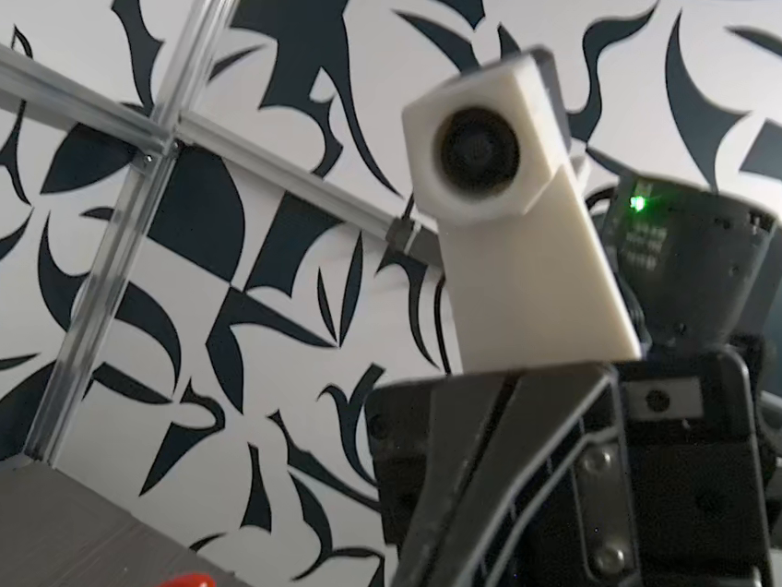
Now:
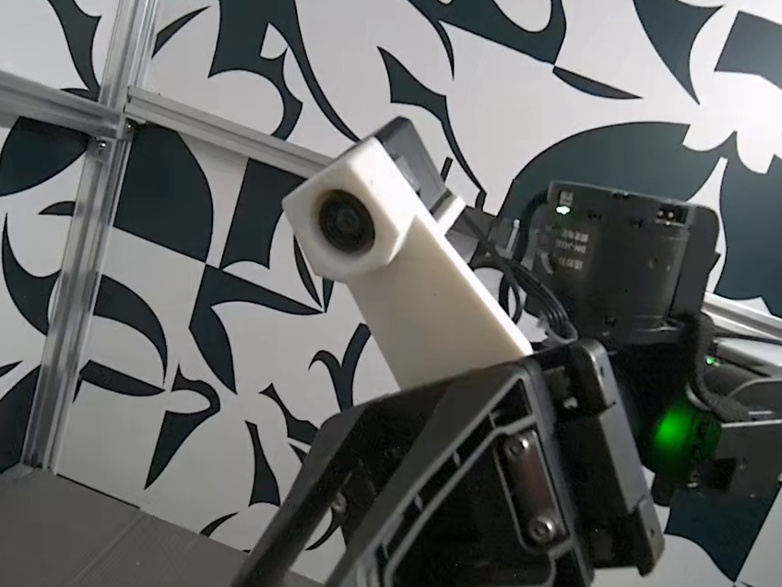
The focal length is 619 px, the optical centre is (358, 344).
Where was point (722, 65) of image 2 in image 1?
[747, 166]
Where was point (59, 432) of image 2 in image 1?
[63, 428]
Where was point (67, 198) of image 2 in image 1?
[107, 204]
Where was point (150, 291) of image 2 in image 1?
[173, 303]
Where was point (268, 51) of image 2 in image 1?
[317, 94]
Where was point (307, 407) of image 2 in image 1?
[310, 438]
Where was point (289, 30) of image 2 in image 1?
[339, 78]
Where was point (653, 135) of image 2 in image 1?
hidden
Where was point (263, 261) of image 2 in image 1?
[285, 289]
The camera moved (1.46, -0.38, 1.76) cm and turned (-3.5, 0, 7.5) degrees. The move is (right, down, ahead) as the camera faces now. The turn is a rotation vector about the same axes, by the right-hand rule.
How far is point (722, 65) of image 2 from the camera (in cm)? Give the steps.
Same point in image 1: (747, 166)
Lens distortion: small, but non-square pixels can throw off triangulation
Estimated depth ≈ 68.5 cm
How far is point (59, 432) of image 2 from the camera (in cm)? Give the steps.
Same point in image 1: (63, 428)
Lens distortion: small
Without the rotation = (63, 428) rotated by (3.5, 0, -7.5) degrees = (76, 427)
Shift in x = 76 − 59 = 17 px
Pixels from centre = 76 − 358 = -282 px
Depth = (focal length × move right − pixels from centre × move ahead) / shift = (619 × 1.46 − (-282) × 1.76) / 17 = (903.74 − (-496.32)) / 17 = 1400.06 / 17 = 82.4 cm
